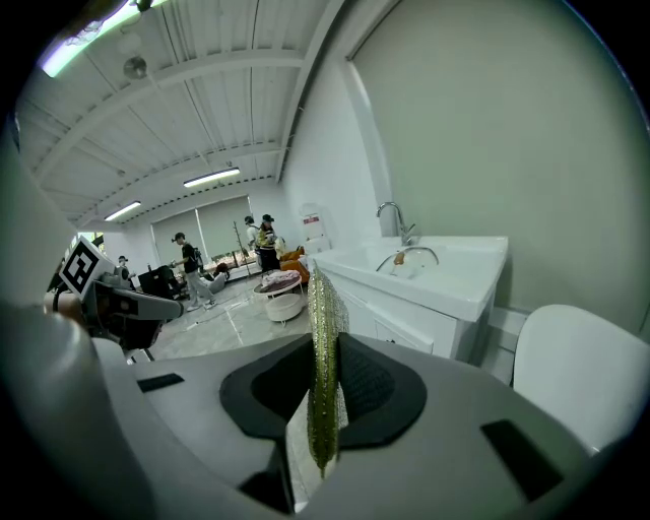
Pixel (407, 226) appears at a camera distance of 1.004 m.
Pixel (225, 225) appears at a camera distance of 4.045 m.
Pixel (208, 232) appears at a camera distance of 3.896 m.
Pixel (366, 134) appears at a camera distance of 0.943 m.
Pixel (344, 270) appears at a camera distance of 0.638 m.
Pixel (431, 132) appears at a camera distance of 0.623 m.
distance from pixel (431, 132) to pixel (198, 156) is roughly 3.602 m
